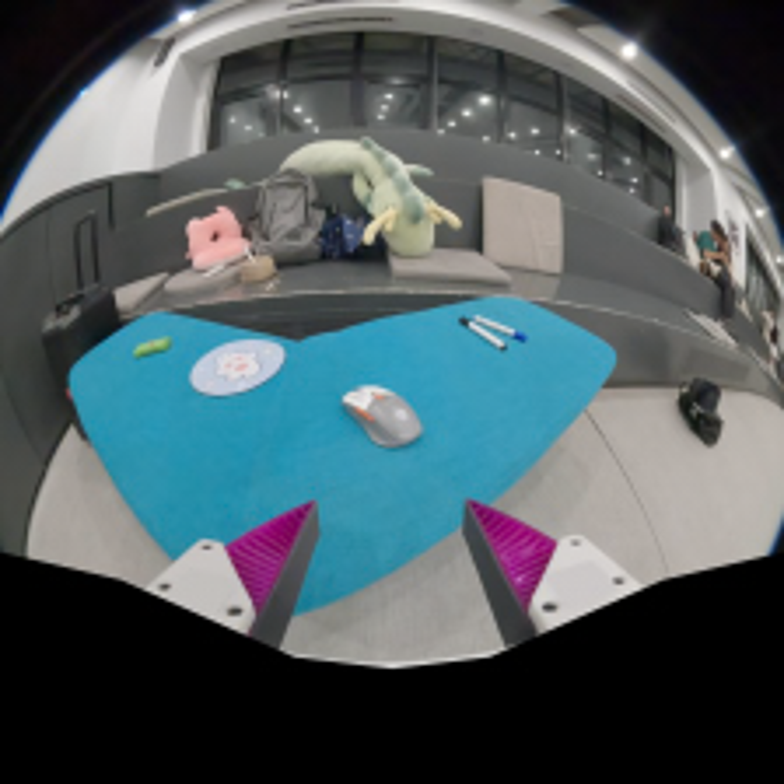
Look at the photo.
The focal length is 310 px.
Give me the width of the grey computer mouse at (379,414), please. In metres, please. 0.06m.
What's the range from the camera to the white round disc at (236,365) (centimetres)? 54cm.
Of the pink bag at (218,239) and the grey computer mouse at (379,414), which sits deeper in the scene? The pink bag.
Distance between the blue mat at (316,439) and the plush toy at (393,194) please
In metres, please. 1.03m.
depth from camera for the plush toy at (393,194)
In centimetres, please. 101cm.
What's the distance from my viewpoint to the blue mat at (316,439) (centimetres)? 40cm.
